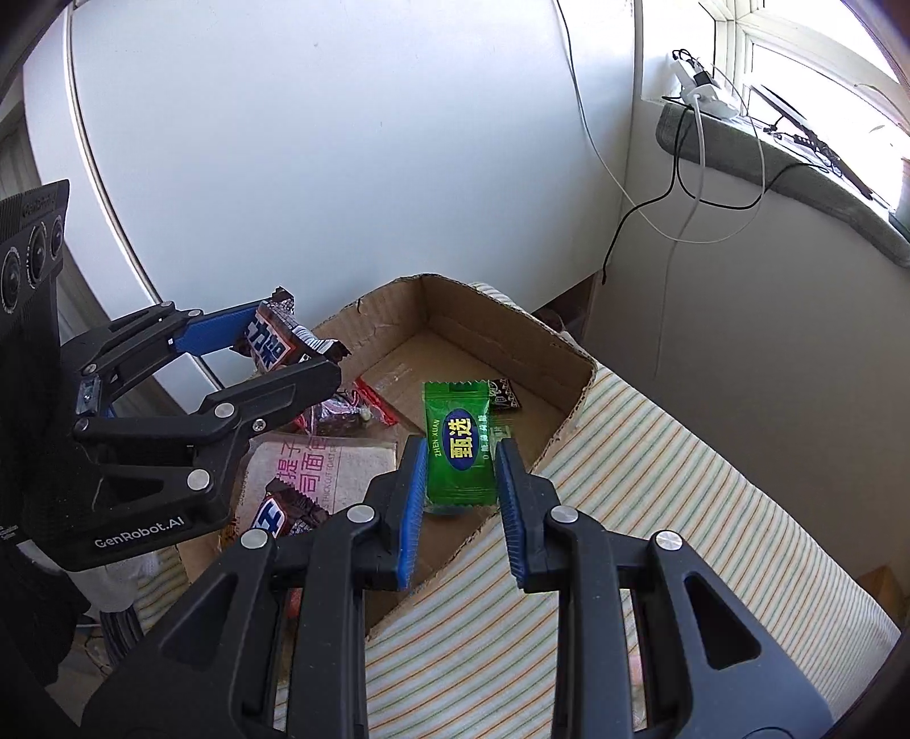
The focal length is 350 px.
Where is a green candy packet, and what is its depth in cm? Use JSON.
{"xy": [459, 470], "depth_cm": 11.9}
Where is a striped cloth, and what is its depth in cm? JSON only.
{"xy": [462, 660], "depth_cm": 14.1}
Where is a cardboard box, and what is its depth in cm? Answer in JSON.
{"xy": [418, 329], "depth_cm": 30.7}
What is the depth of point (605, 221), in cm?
50.2
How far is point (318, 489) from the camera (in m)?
0.173
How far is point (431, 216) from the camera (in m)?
0.312
